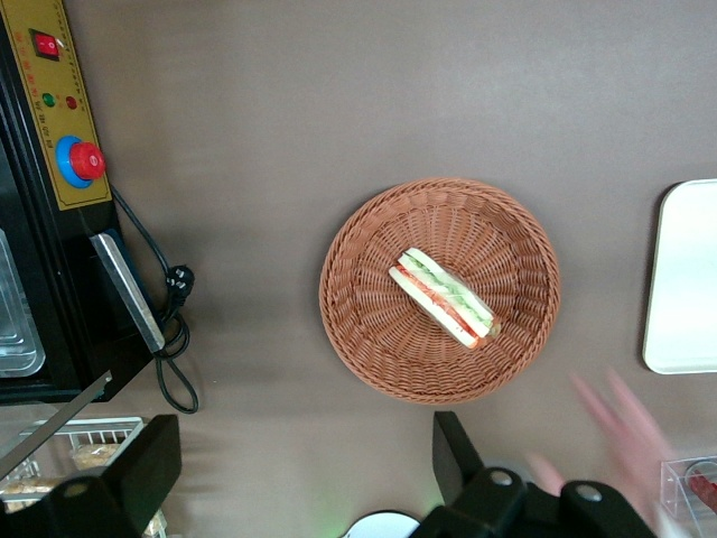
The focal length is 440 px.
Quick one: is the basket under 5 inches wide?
No.
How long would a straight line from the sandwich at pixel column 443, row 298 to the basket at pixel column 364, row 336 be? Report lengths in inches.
5.8 inches.
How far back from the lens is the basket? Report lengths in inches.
23.4 inches.
